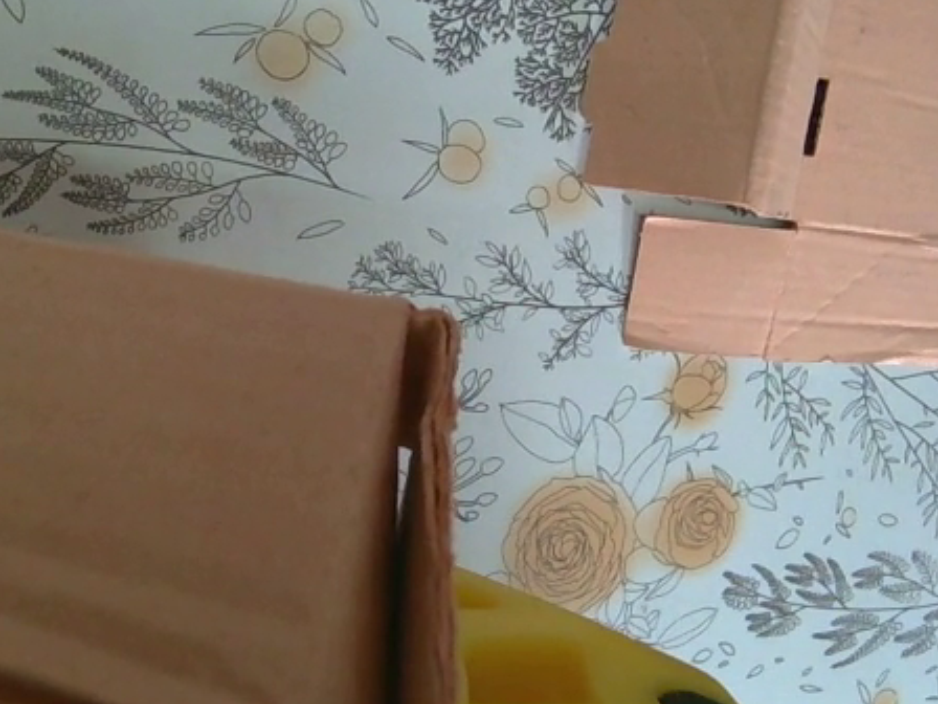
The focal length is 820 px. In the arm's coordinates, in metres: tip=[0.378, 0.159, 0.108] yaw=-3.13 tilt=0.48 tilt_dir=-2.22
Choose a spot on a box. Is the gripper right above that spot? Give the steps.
Box: pixel (809, 66)
Where the gripper would land: (237, 432)
Gap right in the picture ≈ 0.135 m
Gap up in the picture ≈ 0.081 m
Picture right, in the arm's axes = (cos(yaw), sin(yaw)) = (cos(-3.13), sin(-3.13)) = (-1.000, -0.012)
Picture up, in the arm's axes = (-sin(yaw), cos(yaw)) = (0.012, -1.000)
Move = gap right * picture right + gap up * picture up = 0.135 * (-1.000, -0.012) + 0.081 * (0.012, -1.000) = (-0.134, -0.083) m
Target = tip + move = (0.378, 0.159) + (-0.134, -0.083) = (0.244, 0.076) m
Length of the move = sqrt((-0.134)^2 + (-0.083)^2) = 0.158 m
Lined up (within 0.02 m)? 0.158 >= 0.02, so no
